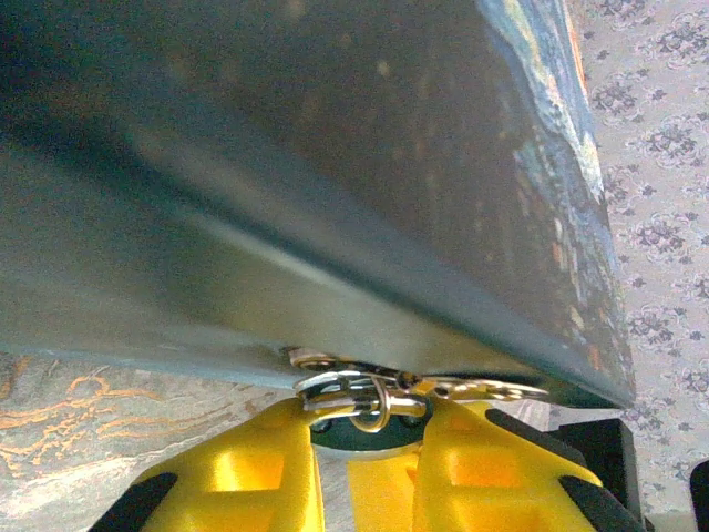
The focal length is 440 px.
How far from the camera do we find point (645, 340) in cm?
52.2

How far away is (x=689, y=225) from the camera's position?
49.0cm

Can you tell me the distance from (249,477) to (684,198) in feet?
1.941

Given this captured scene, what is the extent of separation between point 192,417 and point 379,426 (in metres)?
0.082

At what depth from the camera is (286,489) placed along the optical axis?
60 millimetres

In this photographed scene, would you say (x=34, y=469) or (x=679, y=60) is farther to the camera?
(x=679, y=60)

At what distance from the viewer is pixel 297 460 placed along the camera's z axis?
6.9cm

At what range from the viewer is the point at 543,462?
6.5cm

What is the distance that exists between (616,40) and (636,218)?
21.7cm

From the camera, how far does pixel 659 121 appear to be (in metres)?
0.500

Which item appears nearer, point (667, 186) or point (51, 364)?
point (51, 364)

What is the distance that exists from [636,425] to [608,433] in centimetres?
48.2

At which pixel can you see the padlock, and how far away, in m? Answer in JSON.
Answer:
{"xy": [355, 401], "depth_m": 0.086}

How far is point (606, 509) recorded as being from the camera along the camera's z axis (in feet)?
0.178

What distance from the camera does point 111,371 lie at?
0.114 m

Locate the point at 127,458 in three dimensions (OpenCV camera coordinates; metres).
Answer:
(-0.063, 0.054, 0.120)

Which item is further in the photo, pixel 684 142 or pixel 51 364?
pixel 684 142

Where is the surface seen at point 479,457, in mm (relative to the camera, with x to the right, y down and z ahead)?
(20, 30, 69)
